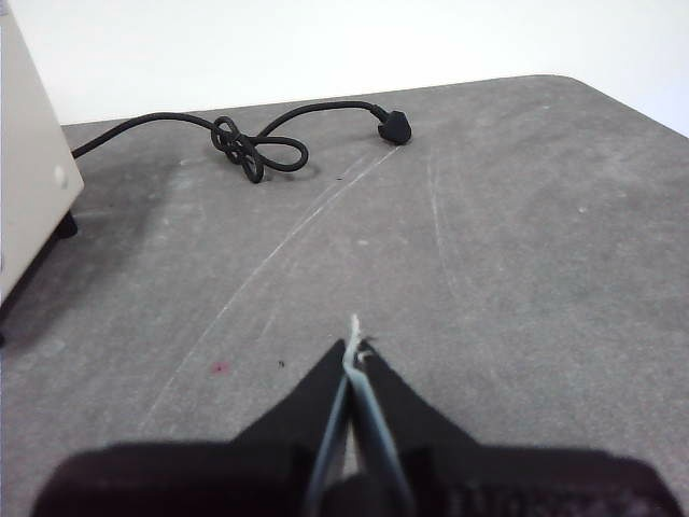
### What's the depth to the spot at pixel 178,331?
0.311 m

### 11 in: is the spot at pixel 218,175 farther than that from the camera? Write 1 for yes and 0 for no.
1

